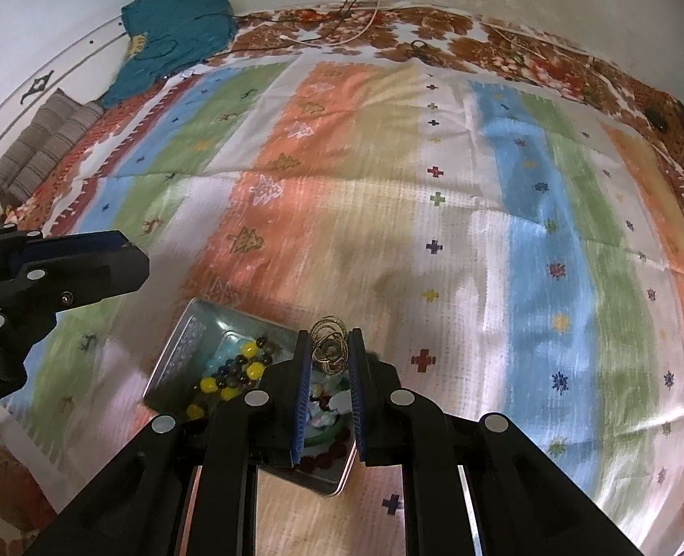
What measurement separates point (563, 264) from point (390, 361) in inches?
8.56

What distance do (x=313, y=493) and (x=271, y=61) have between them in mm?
756

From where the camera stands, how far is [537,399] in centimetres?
20.7

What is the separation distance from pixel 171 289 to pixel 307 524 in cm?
24.6

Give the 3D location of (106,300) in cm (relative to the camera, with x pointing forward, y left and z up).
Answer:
(26.6, 26.4, -2.7)

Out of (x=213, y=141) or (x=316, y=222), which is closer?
(x=316, y=222)

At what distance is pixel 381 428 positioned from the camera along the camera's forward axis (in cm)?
7.2

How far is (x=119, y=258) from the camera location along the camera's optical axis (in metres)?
0.090

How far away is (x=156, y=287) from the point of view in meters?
0.273

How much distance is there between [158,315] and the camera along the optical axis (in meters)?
0.256

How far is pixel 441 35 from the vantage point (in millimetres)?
567

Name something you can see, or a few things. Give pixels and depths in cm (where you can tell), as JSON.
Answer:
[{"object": "metal tray", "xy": [187, 341], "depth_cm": 20.1}, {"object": "beaded strand", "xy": [232, 375]}]

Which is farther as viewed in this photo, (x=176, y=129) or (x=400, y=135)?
(x=176, y=129)

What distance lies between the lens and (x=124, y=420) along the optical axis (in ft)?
0.658

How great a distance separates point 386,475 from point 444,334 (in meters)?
0.121

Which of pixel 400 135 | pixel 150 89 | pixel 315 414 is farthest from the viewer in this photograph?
pixel 150 89

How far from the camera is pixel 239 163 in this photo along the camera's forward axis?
1.211 feet

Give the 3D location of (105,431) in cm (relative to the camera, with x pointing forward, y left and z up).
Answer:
(19.2, 21.8, -14.6)
